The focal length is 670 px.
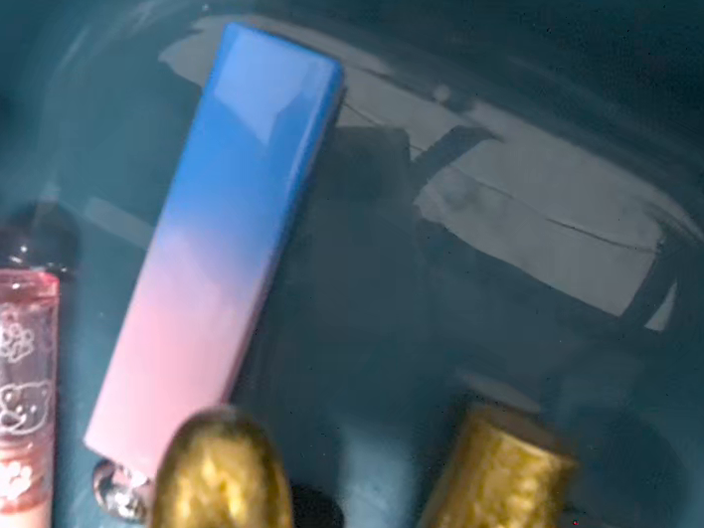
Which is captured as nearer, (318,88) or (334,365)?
(318,88)

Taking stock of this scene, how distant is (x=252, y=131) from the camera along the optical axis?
0.098m

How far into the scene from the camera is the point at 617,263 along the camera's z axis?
4.68 inches

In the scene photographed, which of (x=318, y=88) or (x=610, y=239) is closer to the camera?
(x=318, y=88)

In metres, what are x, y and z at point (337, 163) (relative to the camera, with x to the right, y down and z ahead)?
(-0.003, -0.016, 0.117)

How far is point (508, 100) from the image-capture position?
11.3cm

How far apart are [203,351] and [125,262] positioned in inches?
1.13

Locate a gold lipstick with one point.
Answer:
(217, 522)

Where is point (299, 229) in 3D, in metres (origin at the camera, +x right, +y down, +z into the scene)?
(-0.010, -0.006, 0.119)

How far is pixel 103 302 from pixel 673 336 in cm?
9.8

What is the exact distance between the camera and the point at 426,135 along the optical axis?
116 mm

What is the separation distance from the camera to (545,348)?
0.121 metres

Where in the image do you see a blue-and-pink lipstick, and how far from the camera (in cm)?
(217, 234), 10.1 cm

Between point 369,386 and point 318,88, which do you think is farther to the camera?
point 369,386

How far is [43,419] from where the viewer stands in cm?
11.1

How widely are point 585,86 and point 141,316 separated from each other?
7.5 centimetres

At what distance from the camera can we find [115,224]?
0.119m

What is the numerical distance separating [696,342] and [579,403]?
2.0 centimetres

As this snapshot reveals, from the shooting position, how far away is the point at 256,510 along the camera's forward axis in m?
0.076
